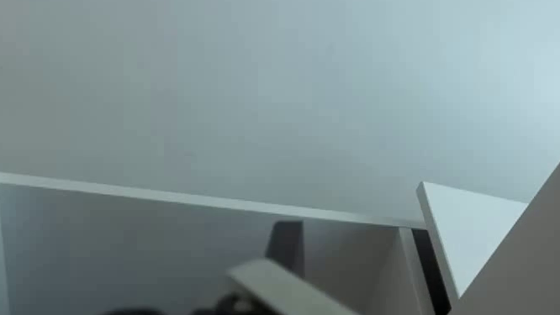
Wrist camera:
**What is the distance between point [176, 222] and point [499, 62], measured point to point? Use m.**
0.237 m

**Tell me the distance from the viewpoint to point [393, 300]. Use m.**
0.390 m

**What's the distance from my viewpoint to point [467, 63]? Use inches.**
16.1 in

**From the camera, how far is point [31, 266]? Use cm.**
39.5 cm

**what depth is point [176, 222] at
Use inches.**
15.0 in

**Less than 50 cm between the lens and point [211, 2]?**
yes

